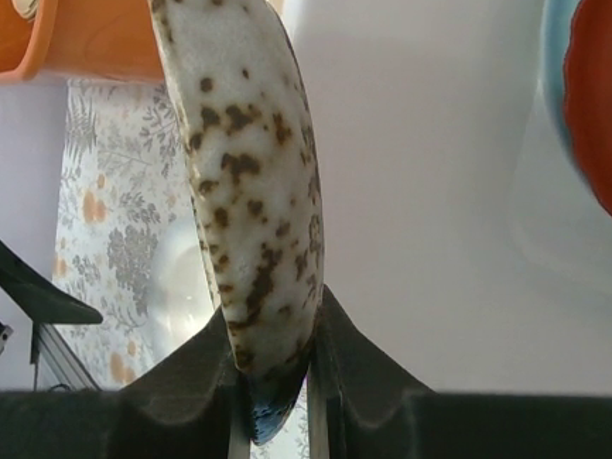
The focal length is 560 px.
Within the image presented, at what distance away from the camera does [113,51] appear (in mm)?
433

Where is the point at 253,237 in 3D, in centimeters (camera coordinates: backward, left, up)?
(-7.5, 0.7, -0.1)

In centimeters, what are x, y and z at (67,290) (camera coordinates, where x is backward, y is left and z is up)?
(-82.4, 36.0, -9.1)

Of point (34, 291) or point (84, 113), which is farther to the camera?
point (84, 113)

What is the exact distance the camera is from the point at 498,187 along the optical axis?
10.89 inches

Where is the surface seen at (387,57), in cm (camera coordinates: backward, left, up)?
(-20.6, -3.0, 6.4)

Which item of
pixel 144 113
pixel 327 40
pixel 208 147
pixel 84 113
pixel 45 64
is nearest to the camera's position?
pixel 208 147

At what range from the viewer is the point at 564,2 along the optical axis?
228mm

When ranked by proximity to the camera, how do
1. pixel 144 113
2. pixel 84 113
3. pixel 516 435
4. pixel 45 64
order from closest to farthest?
pixel 516 435 < pixel 45 64 < pixel 144 113 < pixel 84 113

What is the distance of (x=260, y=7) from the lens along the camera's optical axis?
0.263 ft

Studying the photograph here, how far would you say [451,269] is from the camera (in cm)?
24.9

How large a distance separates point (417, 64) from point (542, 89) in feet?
0.281

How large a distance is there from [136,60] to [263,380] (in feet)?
1.375

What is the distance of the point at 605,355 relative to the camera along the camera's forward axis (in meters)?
0.266

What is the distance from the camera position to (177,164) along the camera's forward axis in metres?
0.570

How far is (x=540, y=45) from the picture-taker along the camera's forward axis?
23.6cm

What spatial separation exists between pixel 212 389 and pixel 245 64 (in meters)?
0.044

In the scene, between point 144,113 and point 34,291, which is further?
point 144,113

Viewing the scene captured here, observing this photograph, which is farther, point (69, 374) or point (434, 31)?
point (69, 374)

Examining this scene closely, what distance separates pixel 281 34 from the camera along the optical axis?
0.280 ft

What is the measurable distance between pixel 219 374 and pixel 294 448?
15.54 inches

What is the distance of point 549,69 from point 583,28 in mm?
23

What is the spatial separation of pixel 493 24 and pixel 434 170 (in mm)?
67
